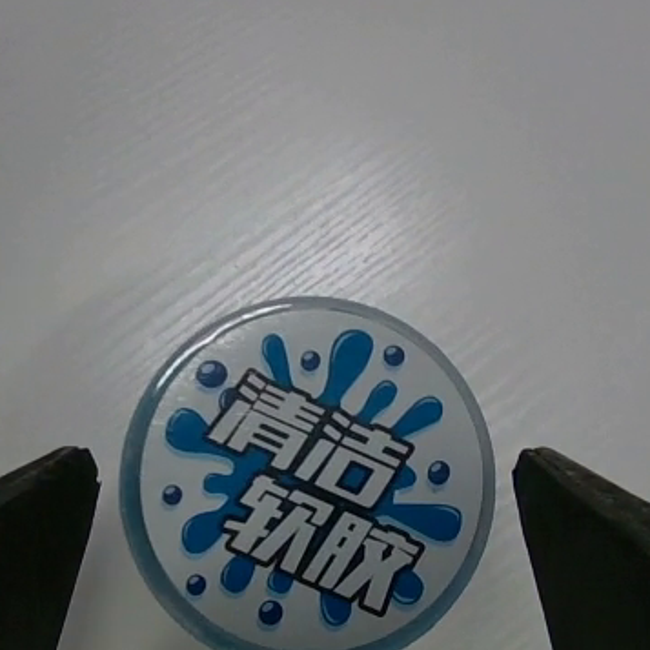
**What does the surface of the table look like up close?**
It is pale grey-white with fine, wood-grain-like lines running diagonally across it.

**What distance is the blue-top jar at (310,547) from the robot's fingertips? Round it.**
Distance from the claw tips to the blue-top jar at (310,547) is estimated at 3 centimetres.

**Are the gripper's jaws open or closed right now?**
Open

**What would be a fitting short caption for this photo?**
Round cleaning gel container between gripper fingers

